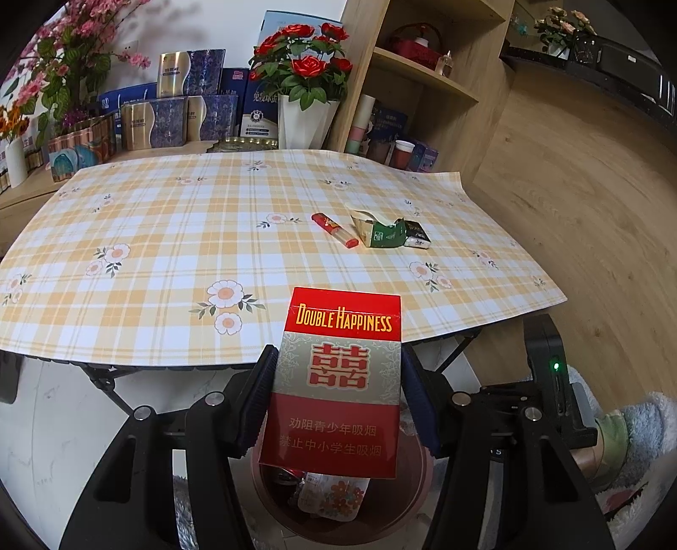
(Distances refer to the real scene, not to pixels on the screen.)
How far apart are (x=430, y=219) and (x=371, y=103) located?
0.412m

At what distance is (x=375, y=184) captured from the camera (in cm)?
60.0

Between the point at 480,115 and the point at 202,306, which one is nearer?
the point at 202,306

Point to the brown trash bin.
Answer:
[406,508]

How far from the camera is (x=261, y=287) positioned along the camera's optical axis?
0.273 m

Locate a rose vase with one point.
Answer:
[306, 115]

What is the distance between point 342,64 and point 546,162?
0.666 metres

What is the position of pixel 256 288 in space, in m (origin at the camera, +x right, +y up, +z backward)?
(-0.086, -0.008, -0.271)

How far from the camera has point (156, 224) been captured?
0.304 meters

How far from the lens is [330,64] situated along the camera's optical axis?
0.537m

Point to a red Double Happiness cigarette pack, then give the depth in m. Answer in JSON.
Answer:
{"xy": [339, 381], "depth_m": 0.106}

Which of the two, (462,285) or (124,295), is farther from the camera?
(462,285)

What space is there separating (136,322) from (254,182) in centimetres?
35.1

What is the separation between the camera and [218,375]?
65.3cm

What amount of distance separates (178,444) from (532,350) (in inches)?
7.98

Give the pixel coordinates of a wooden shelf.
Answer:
[423, 85]

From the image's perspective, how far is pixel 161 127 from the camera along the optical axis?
1.875ft

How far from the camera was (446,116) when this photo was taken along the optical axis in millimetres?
770

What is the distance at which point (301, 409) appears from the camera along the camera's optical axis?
97mm

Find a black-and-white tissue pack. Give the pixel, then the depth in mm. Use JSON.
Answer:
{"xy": [417, 237], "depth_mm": 403}

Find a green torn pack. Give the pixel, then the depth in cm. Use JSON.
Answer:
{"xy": [381, 233], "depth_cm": 36.2}

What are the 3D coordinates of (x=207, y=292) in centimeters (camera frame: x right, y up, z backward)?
(-13.5, -1.1, -24.9)

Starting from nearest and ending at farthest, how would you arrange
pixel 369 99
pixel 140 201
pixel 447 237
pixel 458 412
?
pixel 458 412 < pixel 140 201 < pixel 447 237 < pixel 369 99
